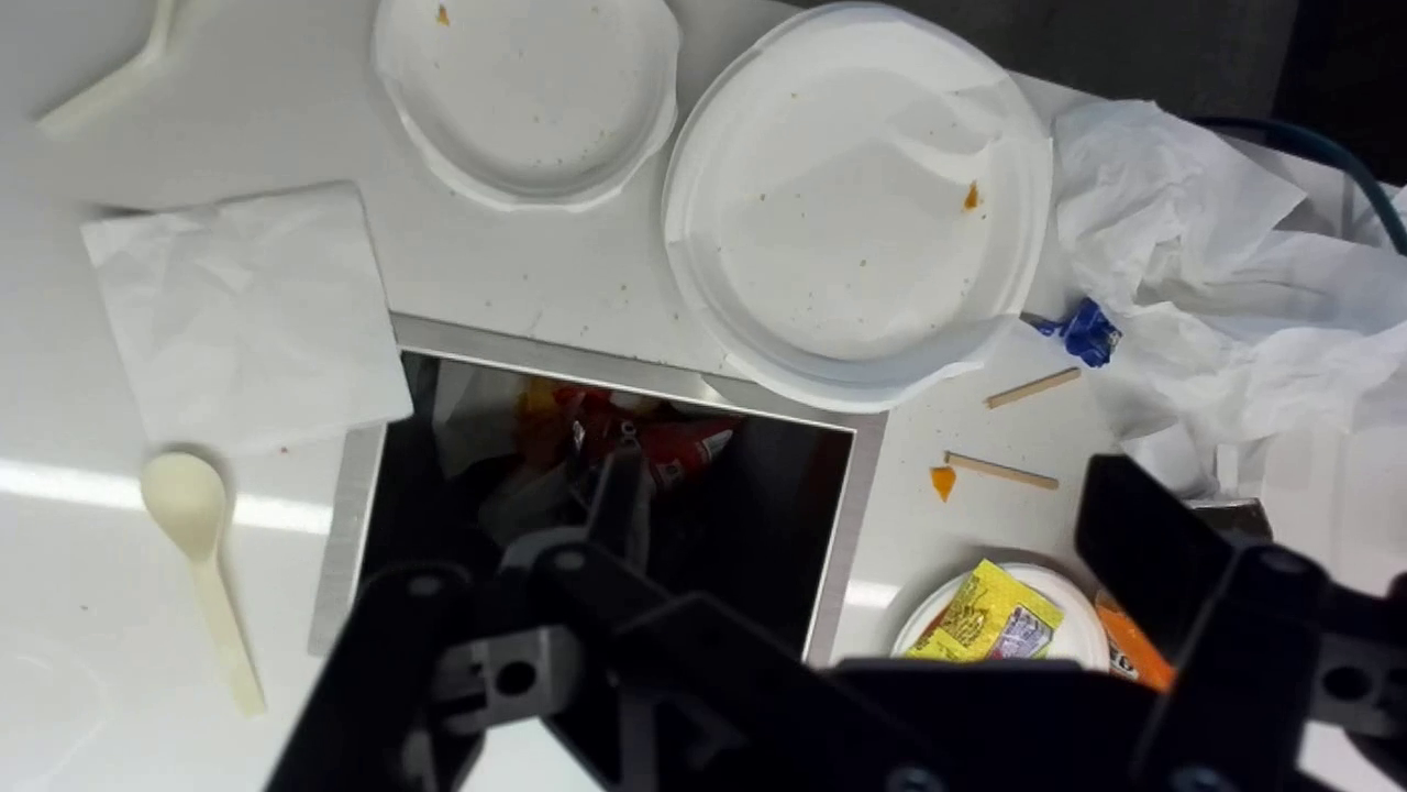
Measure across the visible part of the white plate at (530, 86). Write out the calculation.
Real size ~ 13.6 cm
Opposite edges: (395, 105), (676, 105)
Apparent size = 676 - 395 = 281 px
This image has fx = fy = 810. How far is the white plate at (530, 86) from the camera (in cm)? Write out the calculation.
Depth = focal length * real size / apparent size = 810 * 13.6 / 281 = 39.2 cm
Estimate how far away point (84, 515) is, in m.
0.394
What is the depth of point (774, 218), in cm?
44.1
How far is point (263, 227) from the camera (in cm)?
39.2
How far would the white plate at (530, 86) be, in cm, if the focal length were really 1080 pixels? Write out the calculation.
Depth = focal length * real size / apparent size = 1080 * 13.6 / 281 = 52.3 cm
